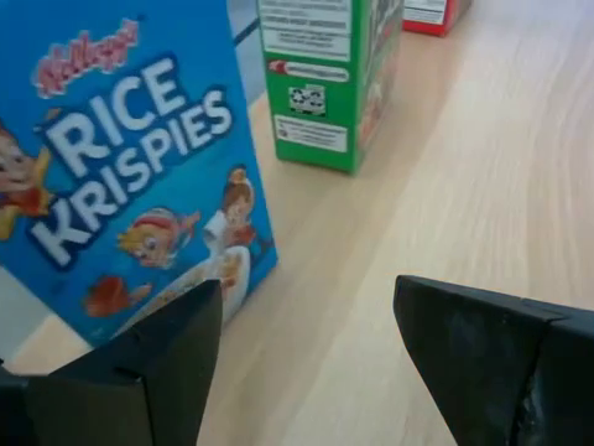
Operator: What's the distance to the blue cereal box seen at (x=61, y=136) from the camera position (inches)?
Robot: The camera is 3.0 inches from the blue cereal box seen at (x=61, y=136).
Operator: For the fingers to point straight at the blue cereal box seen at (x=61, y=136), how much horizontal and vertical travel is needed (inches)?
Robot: Move 2.0 inches left and 1.8 inches up.
